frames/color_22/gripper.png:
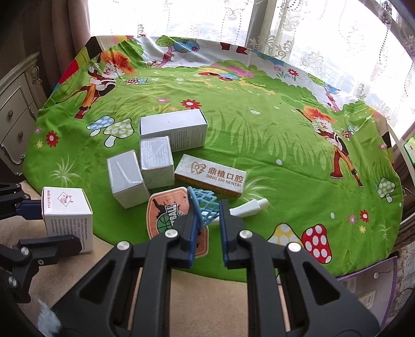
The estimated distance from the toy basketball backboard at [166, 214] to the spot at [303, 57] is 661 mm.
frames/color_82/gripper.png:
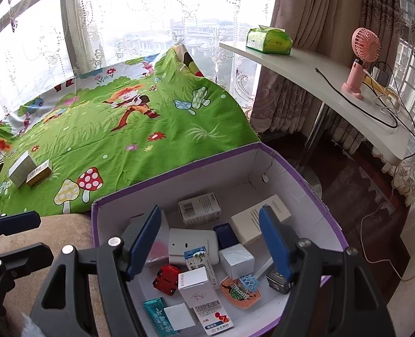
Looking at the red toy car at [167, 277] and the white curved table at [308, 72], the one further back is the white curved table.
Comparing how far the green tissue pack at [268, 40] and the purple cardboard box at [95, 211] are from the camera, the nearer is the purple cardboard box.
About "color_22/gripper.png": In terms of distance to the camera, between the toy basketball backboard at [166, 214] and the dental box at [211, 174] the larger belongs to the dental box.
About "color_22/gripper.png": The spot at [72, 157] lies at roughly 182 mm from the camera.
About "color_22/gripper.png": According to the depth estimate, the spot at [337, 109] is 387 mm from the camera.
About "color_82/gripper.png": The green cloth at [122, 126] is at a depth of 352 mm.
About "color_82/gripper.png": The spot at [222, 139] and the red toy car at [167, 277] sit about 251 mm from each other.
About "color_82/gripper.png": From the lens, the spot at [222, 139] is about 312 mm away.
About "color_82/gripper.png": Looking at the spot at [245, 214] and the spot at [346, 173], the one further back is the spot at [346, 173].
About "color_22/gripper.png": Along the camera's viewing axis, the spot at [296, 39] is 389 mm out.
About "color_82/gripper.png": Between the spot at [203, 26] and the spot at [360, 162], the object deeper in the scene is the spot at [360, 162].
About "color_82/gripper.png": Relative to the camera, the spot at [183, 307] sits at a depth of 188 mm.
